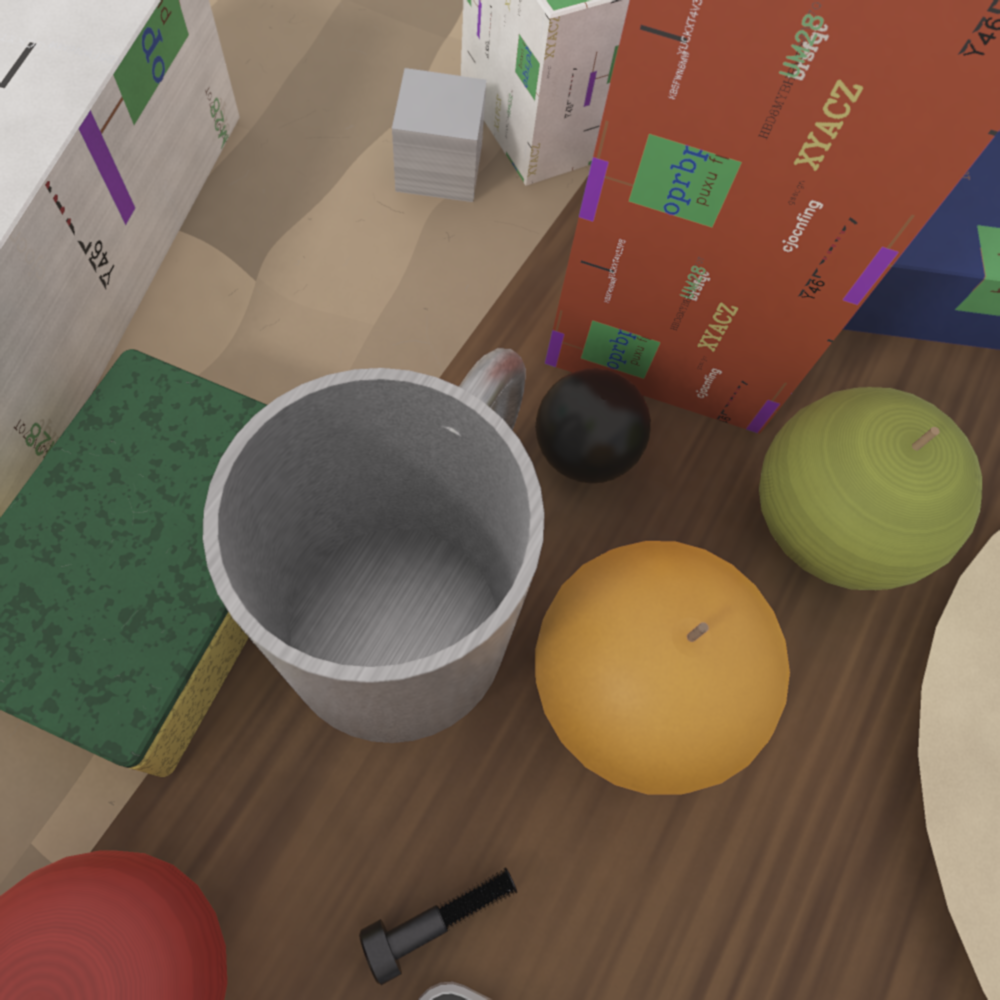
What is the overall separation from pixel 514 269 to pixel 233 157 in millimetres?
129

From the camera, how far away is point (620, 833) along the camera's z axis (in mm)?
253

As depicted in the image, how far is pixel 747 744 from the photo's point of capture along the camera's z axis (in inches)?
8.40

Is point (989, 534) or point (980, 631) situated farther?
point (989, 534)

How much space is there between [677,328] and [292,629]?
161 millimetres

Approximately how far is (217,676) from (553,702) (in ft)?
0.344

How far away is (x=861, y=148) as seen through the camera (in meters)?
0.194

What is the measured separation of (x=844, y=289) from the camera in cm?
23.5

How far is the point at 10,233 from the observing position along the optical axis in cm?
23.4

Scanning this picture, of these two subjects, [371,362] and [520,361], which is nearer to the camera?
[520,361]

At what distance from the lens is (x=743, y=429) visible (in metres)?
0.313

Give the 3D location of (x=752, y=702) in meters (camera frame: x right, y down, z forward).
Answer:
(0.065, 0.052, 0.210)

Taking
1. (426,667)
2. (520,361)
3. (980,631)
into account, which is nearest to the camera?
(426,667)

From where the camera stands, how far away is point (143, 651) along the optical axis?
22.7 cm

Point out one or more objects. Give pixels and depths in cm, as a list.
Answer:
- ball [593,425]: 26.5 cm
- bolt [426,926]: 22.8 cm

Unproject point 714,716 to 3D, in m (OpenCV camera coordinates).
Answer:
(0.054, 0.055, 0.207)

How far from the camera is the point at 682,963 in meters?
0.240

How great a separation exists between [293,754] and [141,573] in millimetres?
72
